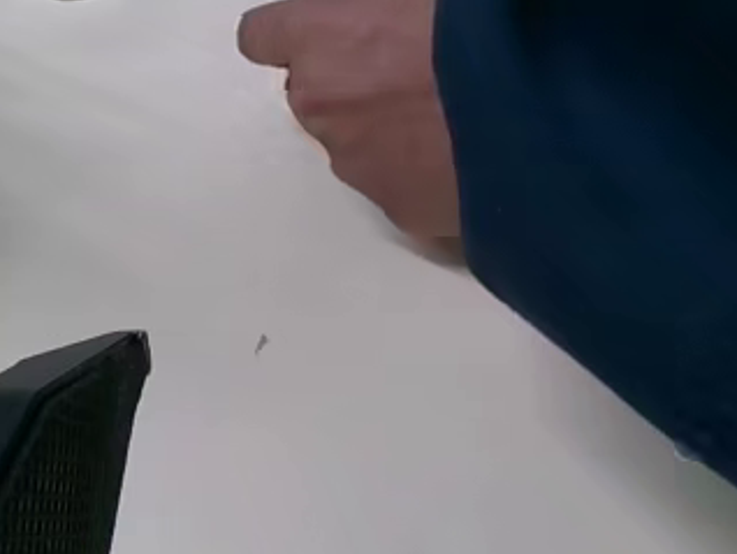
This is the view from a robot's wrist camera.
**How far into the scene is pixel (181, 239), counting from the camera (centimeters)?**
30.5 centimeters.

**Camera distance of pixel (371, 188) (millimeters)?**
Looks like 264 millimeters.

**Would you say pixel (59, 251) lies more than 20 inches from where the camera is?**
Nope

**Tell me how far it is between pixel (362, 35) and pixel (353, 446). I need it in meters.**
Around 0.110 meters, point to point.

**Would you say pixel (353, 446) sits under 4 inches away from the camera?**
Nope

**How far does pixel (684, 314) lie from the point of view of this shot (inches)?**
Roughly 4.4 inches.

